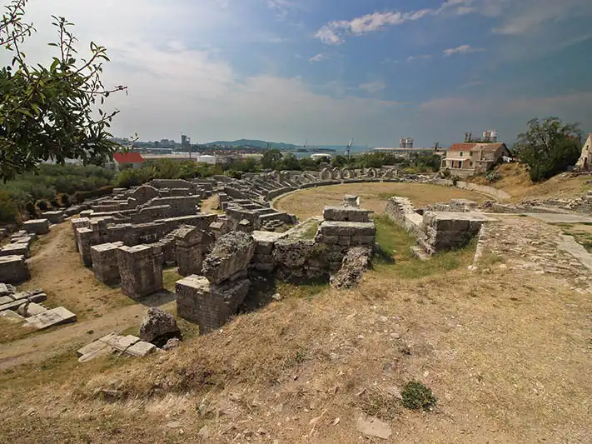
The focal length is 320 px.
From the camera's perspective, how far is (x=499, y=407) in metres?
2.97

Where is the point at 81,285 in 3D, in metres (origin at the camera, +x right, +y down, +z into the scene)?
(-7.36, 2.17, 10.82)

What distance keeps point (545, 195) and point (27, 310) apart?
2843cm

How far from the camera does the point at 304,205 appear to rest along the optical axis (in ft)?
85.9

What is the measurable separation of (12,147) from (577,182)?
30626 millimetres

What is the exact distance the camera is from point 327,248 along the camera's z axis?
727 cm

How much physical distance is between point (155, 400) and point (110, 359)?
285cm

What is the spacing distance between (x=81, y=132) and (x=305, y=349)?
3.57m

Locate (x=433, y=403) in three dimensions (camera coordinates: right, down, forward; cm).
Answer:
(132, 175, 307)

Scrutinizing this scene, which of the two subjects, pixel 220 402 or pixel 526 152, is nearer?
pixel 220 402

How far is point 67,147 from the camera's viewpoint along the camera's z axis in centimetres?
314

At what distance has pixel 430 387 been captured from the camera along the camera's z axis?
3266 mm

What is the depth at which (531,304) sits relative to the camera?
4.80m

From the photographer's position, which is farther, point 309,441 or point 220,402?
point 220,402

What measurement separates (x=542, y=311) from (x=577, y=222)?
672 cm

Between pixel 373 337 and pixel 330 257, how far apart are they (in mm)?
3184

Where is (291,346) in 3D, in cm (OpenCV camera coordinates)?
(-6, 166, 425)

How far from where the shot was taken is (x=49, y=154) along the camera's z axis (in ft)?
10.1

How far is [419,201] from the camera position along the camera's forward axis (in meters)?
28.0

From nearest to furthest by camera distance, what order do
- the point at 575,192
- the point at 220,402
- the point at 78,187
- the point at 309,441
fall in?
the point at 309,441 < the point at 220,402 < the point at 575,192 < the point at 78,187

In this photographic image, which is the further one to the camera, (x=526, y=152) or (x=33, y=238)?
(x=526, y=152)

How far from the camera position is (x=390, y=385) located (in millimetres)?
3335

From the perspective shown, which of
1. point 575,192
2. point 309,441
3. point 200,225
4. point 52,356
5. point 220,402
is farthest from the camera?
point 575,192
